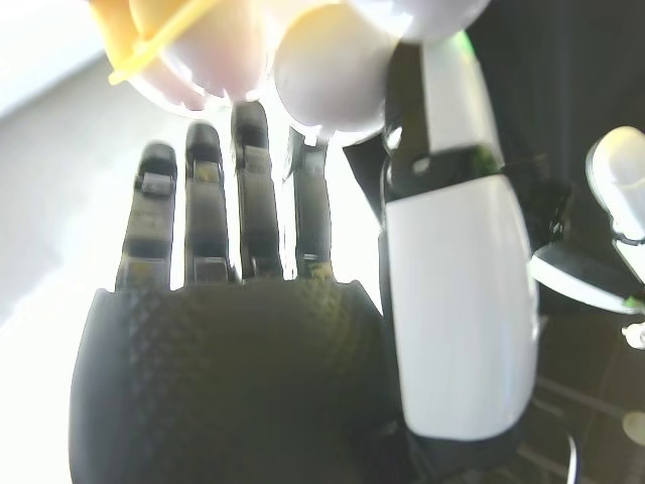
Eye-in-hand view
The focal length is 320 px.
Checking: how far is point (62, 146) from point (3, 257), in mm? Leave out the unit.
115
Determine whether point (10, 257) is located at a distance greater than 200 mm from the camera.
yes
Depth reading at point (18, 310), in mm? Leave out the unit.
291
